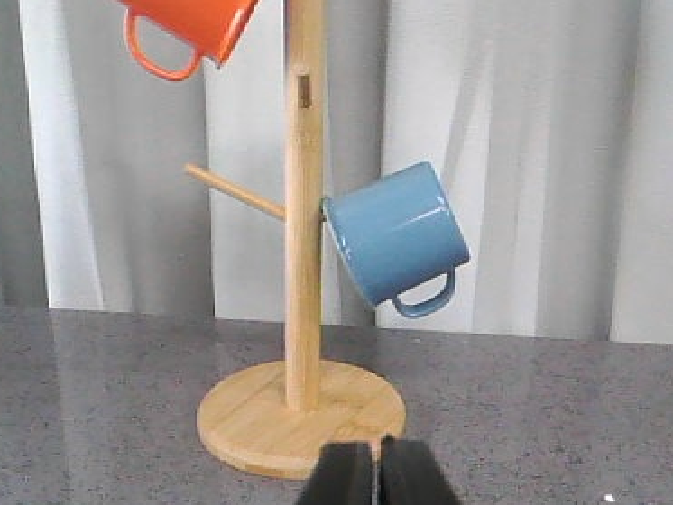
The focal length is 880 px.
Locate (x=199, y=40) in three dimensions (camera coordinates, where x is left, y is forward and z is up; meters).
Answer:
(0.070, 0.466, 0.109)

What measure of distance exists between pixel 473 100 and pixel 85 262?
0.330 meters

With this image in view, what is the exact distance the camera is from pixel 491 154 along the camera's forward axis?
636 millimetres

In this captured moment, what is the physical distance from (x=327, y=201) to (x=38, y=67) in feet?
0.870

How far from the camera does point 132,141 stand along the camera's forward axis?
0.696m

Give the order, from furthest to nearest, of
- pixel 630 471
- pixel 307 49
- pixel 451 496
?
pixel 630 471 > pixel 307 49 > pixel 451 496

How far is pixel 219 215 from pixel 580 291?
0.944ft

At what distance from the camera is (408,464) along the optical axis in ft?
0.342

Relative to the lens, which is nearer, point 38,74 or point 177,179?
point 38,74

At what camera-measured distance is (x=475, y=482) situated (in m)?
0.501

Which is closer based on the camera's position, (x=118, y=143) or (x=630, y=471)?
(x=630, y=471)

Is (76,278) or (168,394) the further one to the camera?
(76,278)

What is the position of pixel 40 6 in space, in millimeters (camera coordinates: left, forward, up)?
(201, 629, 168)

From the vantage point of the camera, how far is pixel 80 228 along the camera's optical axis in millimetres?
705

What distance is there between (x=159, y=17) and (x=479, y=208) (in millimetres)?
285

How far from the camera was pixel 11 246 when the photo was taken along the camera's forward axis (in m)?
0.748

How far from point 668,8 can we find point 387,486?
0.567 meters

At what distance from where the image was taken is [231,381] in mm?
588

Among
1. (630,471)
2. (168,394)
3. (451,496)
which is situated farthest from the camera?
(168,394)

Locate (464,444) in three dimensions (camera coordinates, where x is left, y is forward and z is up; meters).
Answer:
(-0.079, 0.538, -0.119)

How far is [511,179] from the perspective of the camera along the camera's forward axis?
2.124ft

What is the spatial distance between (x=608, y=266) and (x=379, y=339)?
18.5 cm

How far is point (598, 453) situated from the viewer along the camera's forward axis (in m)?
0.529
